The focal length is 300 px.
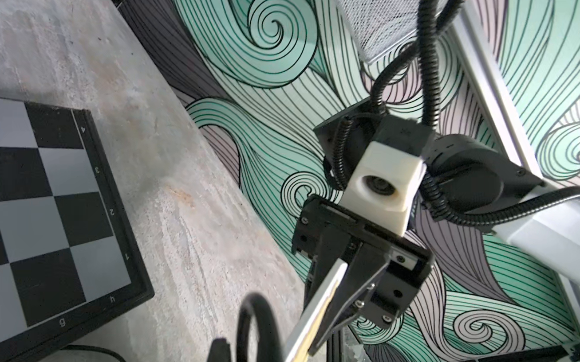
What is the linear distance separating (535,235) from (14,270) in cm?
41.3

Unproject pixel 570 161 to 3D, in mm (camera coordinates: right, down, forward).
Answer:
(447, -30, 573)

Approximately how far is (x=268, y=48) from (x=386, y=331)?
661 millimetres

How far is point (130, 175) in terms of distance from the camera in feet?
1.095

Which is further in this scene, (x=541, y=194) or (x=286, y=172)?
(x=286, y=172)

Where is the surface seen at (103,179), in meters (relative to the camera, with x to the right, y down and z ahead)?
(-0.172, -0.001, 0.250)

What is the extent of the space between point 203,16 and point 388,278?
0.491 meters

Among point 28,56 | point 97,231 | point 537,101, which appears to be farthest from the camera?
point 537,101

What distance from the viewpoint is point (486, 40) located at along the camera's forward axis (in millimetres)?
481

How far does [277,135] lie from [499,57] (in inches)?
14.21

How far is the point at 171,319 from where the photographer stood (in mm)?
303

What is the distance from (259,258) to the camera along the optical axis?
1.701 ft

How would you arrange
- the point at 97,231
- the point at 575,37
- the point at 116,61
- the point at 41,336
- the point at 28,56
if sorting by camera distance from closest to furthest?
the point at 41,336
the point at 97,231
the point at 28,56
the point at 116,61
the point at 575,37

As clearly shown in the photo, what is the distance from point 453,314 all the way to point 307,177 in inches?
17.18

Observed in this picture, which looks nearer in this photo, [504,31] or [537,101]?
[504,31]

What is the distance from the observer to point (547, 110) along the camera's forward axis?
543 millimetres

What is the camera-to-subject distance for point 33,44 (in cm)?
28.3

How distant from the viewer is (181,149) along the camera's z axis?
0.444m

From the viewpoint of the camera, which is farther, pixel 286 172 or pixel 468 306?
pixel 468 306

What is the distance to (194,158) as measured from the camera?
1.528 feet

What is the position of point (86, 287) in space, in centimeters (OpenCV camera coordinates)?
(-15.2, 7.5, 20.1)

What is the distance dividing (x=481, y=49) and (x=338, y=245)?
0.408 m

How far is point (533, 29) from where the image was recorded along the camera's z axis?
49.7cm
